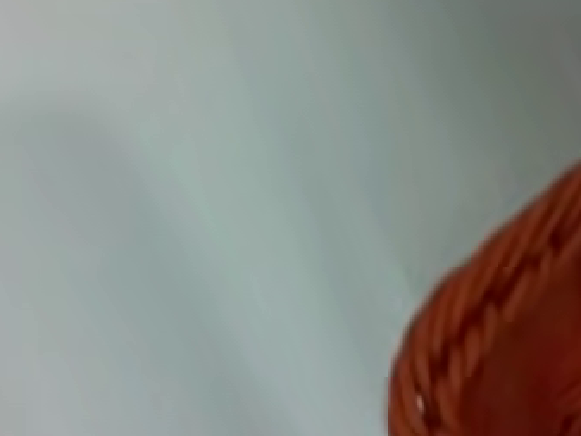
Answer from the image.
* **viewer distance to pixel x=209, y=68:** 0.323 m
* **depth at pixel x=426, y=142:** 0.306 m
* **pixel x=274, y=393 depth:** 0.302 m
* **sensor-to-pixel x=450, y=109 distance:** 0.307 m
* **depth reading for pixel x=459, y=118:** 0.306 m
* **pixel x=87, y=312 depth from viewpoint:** 0.317 m
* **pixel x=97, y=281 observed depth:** 0.318 m
